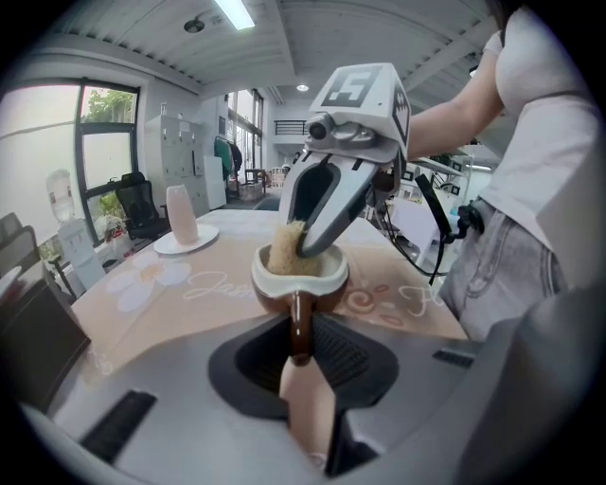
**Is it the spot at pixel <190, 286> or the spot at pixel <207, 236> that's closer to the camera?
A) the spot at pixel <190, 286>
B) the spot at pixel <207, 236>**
A

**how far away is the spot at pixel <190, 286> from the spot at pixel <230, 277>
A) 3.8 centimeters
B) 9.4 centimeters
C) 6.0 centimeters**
C

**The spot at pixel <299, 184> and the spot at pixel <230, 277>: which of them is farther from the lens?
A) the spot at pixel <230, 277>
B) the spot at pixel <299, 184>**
A

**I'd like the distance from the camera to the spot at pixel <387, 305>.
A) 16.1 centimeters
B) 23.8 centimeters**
A

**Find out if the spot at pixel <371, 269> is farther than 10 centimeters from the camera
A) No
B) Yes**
B

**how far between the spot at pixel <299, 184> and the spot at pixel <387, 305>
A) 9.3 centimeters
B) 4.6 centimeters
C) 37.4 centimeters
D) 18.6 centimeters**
D

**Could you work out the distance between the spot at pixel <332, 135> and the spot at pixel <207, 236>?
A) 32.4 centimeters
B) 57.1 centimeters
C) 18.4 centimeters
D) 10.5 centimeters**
A

